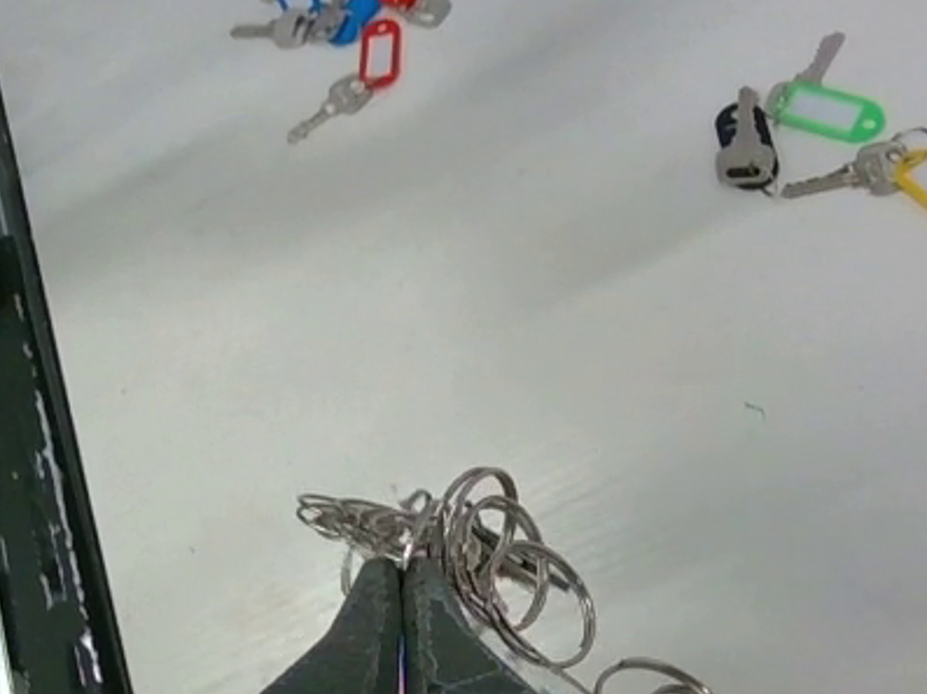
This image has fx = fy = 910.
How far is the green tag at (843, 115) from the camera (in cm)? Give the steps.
Physical size ≈ 4.8 cm
Opposite edges: (778, 98), (884, 127)
Apparent size = sqrt((884 - 778)^2 + (127 - 98)^2) = 110 px
Distance from the camera = focal length * physical size / apparent size = 910 * 4.8 / 110 = 39.7 cm
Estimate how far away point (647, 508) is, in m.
0.378
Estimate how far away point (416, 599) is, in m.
0.122
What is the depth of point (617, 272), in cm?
41.6
